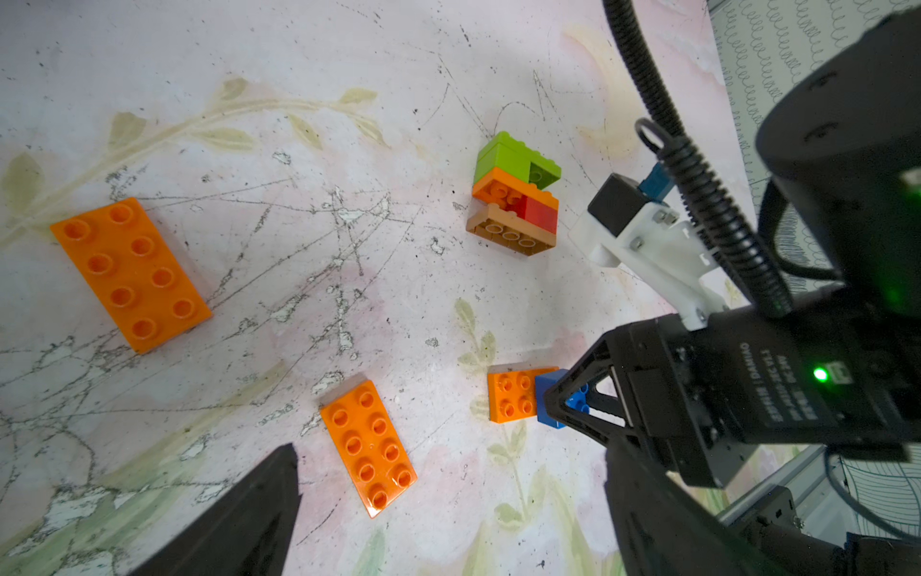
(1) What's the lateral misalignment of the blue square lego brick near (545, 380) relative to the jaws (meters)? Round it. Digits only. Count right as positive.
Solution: +0.07
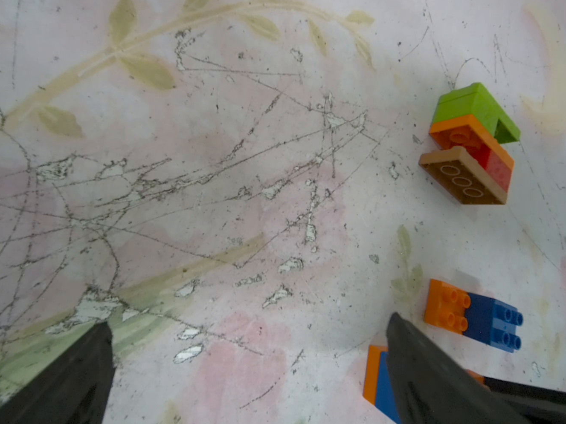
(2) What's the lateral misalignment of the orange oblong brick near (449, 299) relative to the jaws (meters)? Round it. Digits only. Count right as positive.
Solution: +0.15
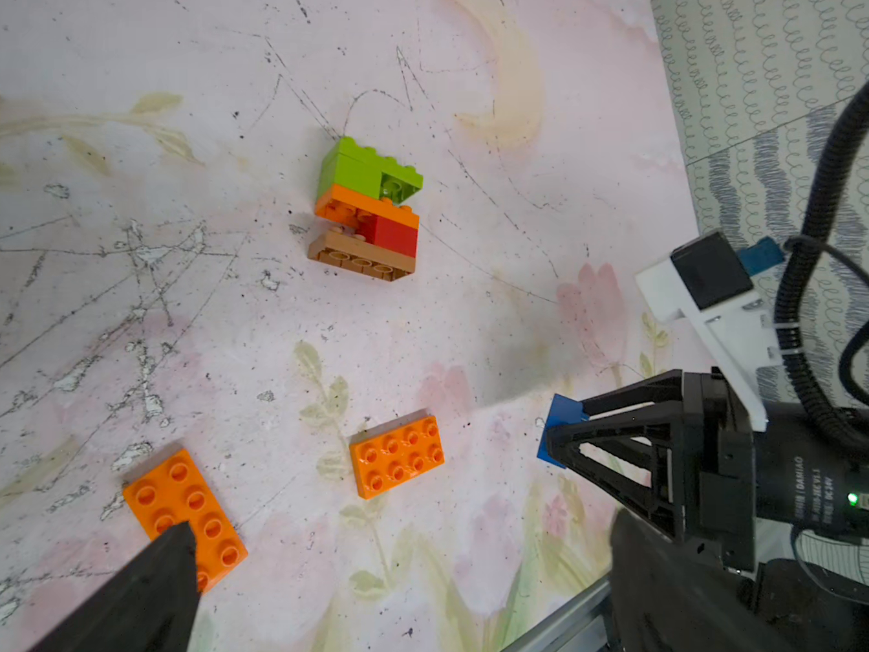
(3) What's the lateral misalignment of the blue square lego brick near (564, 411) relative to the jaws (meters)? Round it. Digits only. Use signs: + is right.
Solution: +0.11
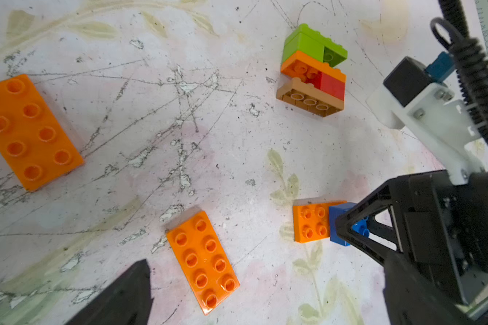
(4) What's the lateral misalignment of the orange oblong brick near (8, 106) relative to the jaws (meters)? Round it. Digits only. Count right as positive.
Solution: -0.16
